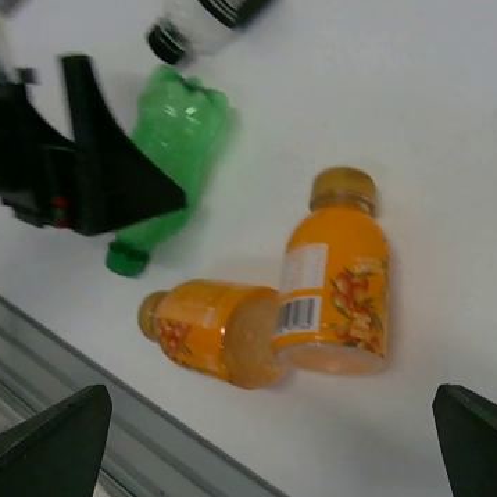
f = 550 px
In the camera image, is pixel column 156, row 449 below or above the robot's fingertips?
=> In the camera image, pixel column 156, row 449 is below the robot's fingertips.
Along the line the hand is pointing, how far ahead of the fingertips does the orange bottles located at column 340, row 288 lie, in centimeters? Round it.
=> Looks like 12 centimeters.
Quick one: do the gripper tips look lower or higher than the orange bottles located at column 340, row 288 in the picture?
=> In the picture, the gripper tips appear lower than the orange bottles located at column 340, row 288.
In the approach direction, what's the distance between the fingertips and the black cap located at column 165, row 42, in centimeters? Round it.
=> The black cap located at column 165, row 42 is 36 centimeters ahead.
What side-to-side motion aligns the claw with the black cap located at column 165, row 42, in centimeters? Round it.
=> About 8 centimeters to the left, I think.
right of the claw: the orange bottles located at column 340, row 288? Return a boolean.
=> True
